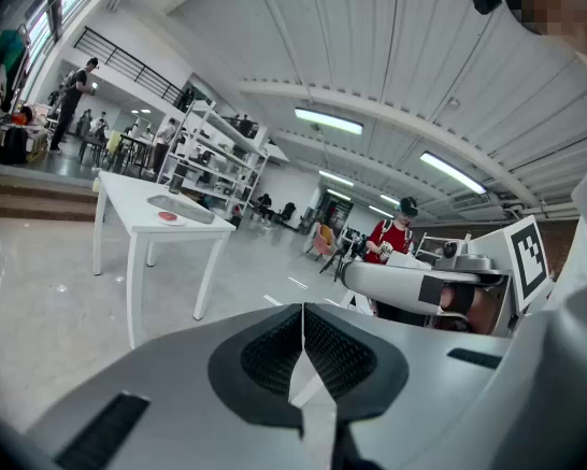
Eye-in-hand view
How far from the surface at <348, 110> is the surface at <161, 219> in cm? A rough figure will do.
296cm
How far from the camera would you say the surface at <292, 107> is in cm? A rough figure will do.
278cm
Distance, the surface at <292, 107> to the surface at <185, 172> in cm? A rough figure will do.
291cm
The surface at <257, 84> farther than the surface at <185, 172> by in cm? A rough figure will do.
125cm
Between the surface at <202, 122> and the surface at <296, 184>, what's the distance in cm? A rough figure will do.
371cm
